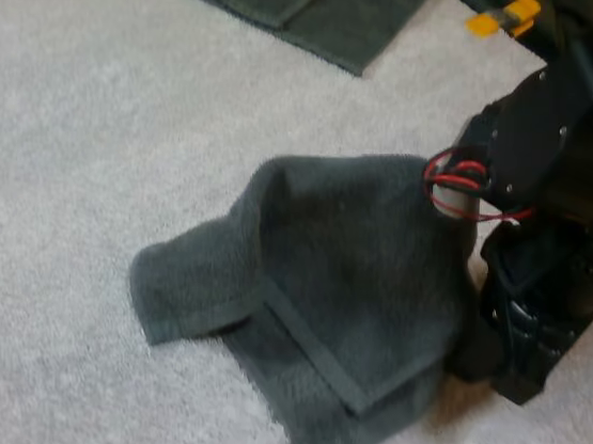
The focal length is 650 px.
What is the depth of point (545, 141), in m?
0.269
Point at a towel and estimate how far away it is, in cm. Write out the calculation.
Position in the image: (331, 282)
Edges: (245, 190), (409, 422)
Size in the image = sqrt((409 - 245)**2 + (422 - 190)**2) = 284 px
Actual size ~ 17.8 cm
Distance = focal length * actual size / size in the image = 650 * 17.8 / 284 = 40.7 cm
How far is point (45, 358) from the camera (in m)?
0.379
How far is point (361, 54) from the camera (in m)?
0.583
